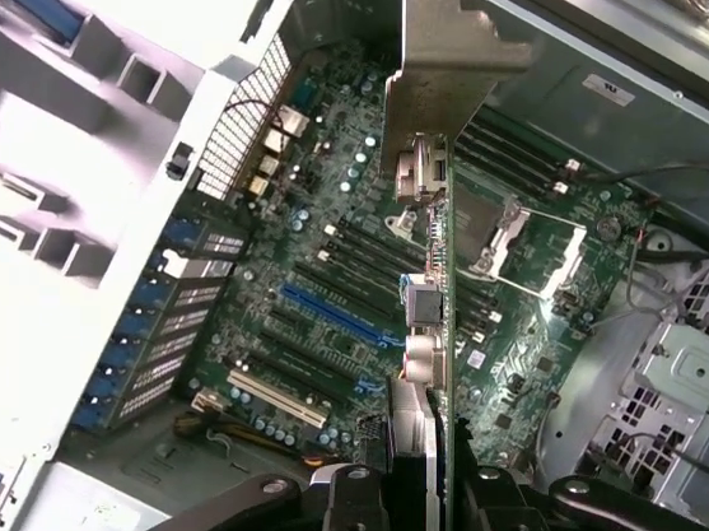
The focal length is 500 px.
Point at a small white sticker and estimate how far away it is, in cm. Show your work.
Location: (593, 82)
Edge pixels: (585, 78), (630, 102)
Span in pixels = √((630 - 585)² + (102 - 78)²) = 51 px
Actual span ≈ 3.1 cm
Distance from the camera = focal length · actual span / span in pixels = 500 · 3.1 / 51 = 30.4 cm
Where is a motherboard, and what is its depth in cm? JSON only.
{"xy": [299, 354], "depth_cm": 40.4}
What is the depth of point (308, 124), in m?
0.402
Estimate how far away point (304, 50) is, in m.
0.359
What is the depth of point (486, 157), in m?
0.405
